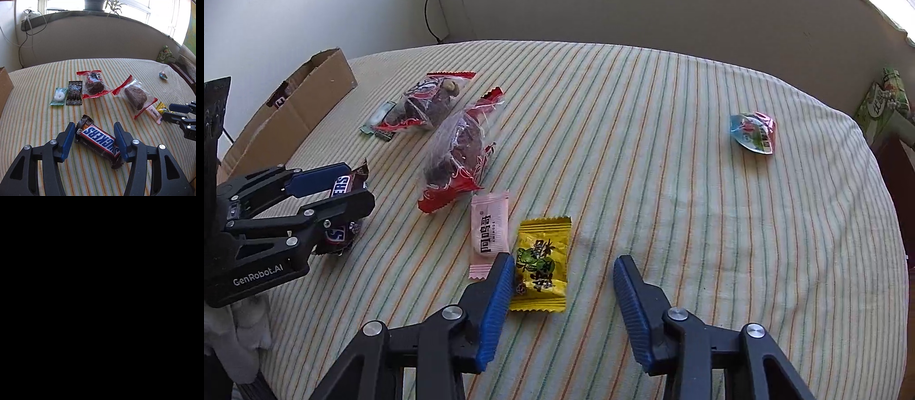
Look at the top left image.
I need the actual distance from the yellow candy seen at (162, 107) to the black sachet seen at (74, 95), not the on-screen one.
a. 18.3 cm b. 8.6 cm
a
distance the green mint packet seen at (59, 96) and the striped tablecloth seen at (35, 120)
a. 10.6 cm b. 6.0 cm
b
Measure the straight-line distance from point (152, 123) to the pink stick sachet seen at (154, 115).
1.6 cm
